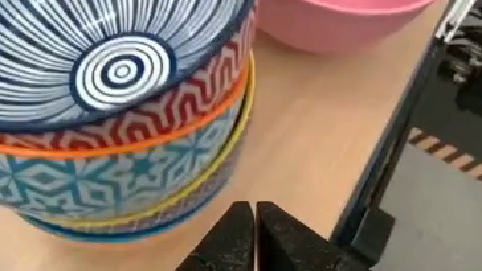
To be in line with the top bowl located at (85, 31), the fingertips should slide 7 cm to the left.
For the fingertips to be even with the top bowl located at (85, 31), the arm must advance 11 cm.
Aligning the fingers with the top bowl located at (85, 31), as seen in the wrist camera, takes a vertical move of 4 cm up.
